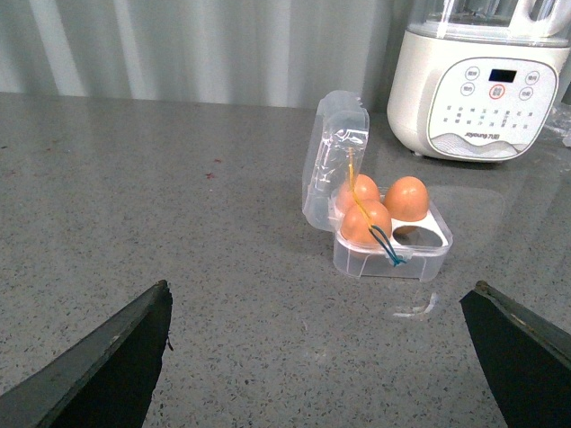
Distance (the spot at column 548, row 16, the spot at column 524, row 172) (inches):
8
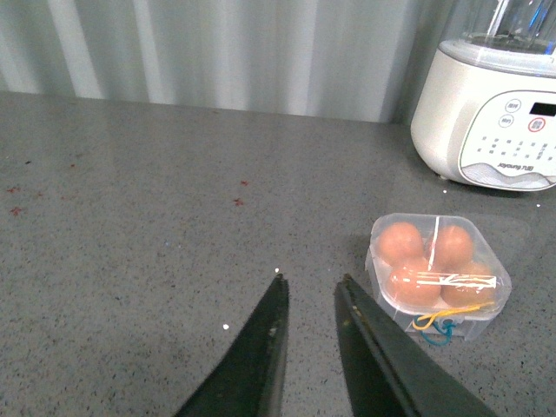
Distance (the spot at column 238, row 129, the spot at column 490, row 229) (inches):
17
